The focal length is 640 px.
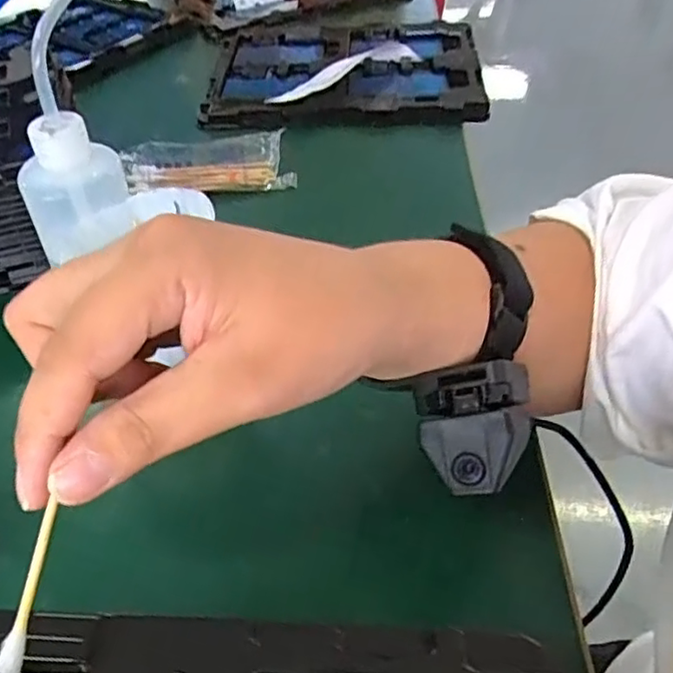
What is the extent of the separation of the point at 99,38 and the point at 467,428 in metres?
0.720

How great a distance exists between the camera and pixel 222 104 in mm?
633

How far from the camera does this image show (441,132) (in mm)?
627

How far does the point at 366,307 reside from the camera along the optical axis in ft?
0.661

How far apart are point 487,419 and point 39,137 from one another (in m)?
0.280

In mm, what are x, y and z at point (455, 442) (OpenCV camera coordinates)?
(41, 38, 230)

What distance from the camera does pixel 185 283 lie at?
6.72 inches

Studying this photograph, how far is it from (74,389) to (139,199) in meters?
0.231

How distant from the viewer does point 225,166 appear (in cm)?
55.5

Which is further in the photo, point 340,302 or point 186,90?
point 186,90

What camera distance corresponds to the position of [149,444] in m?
0.168

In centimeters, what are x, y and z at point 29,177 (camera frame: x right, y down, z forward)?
(-17.5, -9.0, 35.7)

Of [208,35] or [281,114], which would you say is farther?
[208,35]

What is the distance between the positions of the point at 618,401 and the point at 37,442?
9.79 inches

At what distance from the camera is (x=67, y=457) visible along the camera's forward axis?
16.4 cm

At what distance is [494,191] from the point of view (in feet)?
4.057

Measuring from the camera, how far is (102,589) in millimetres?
282

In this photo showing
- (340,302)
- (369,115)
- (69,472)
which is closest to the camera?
(69,472)

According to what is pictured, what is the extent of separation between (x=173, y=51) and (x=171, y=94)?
2.45 inches

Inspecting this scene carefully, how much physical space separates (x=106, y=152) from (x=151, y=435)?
273mm

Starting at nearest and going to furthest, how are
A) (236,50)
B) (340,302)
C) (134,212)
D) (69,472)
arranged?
1. (69,472)
2. (340,302)
3. (134,212)
4. (236,50)

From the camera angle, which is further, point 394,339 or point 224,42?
point 224,42

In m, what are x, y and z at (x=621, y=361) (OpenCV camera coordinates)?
(0.119, 0.012, 0.288)
